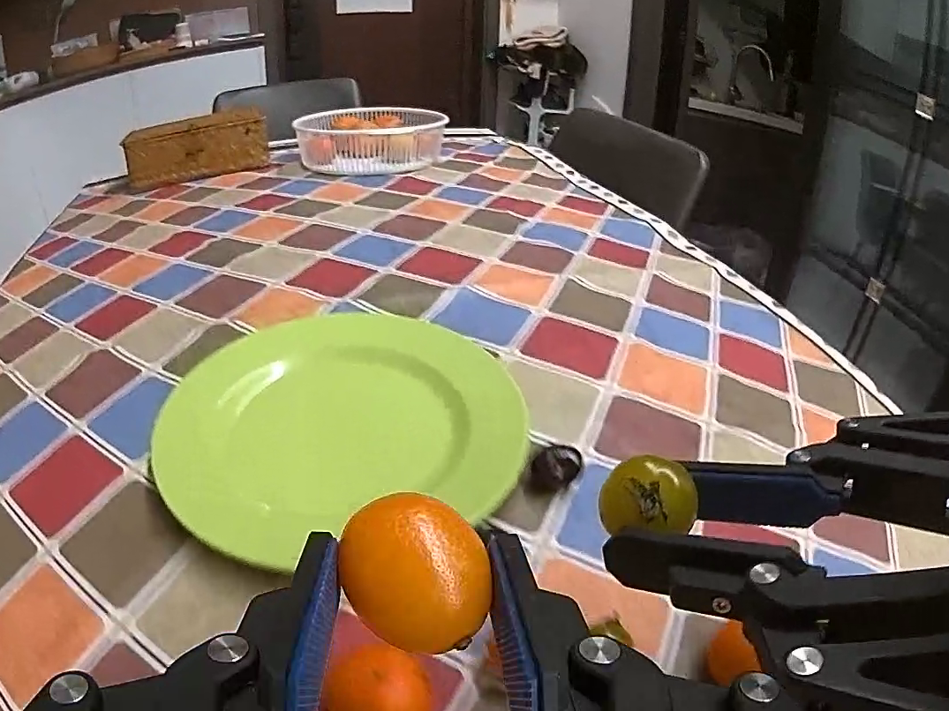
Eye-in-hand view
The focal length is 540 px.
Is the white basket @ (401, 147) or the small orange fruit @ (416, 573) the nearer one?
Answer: The small orange fruit is closest.
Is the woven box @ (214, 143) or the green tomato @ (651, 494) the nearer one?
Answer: The green tomato is closest.
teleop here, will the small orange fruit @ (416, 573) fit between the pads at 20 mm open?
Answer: No
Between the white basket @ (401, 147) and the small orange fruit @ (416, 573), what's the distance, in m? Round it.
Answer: About 0.80 m apart.
